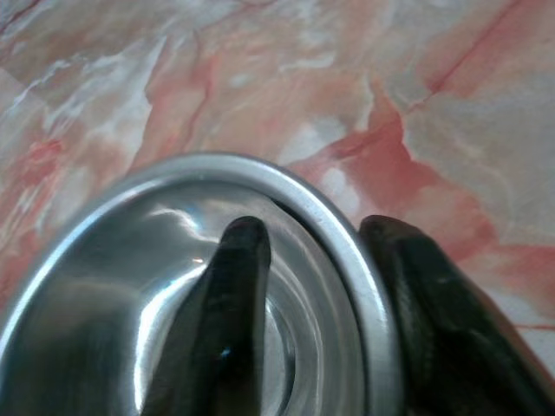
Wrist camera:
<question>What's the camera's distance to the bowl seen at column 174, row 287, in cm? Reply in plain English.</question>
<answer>The depth is 13.8 centimetres.</answer>
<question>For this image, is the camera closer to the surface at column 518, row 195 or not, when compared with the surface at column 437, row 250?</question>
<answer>No.</answer>
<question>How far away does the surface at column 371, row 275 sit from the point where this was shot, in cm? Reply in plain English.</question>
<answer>It's about 7.5 centimetres away.</answer>
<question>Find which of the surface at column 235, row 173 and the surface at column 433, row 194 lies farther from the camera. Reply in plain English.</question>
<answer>The farther one is the surface at column 433, row 194.</answer>
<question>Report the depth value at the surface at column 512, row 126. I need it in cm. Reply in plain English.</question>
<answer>13.8 centimetres.</answer>
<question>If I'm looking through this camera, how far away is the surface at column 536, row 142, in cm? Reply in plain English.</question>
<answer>That's 13.2 centimetres.</answer>
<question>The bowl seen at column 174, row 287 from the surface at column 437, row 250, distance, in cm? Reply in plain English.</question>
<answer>About 10.0 centimetres.</answer>
